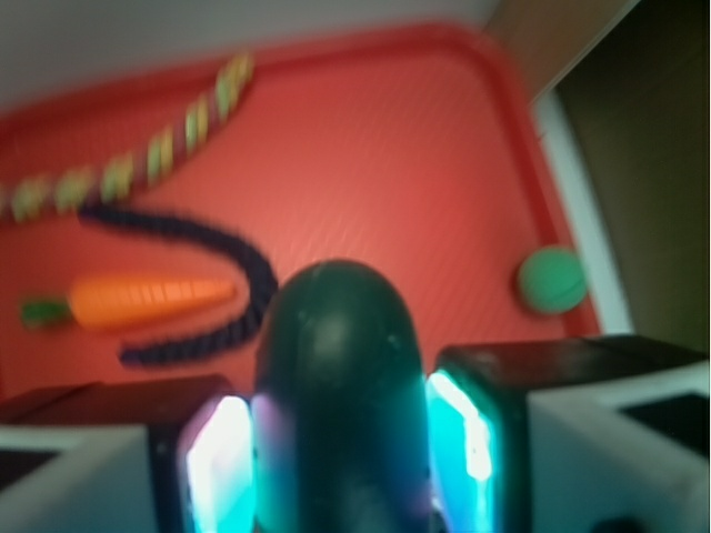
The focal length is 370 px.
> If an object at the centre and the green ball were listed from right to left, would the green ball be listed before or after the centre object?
Before
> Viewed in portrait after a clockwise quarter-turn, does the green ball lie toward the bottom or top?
Bottom
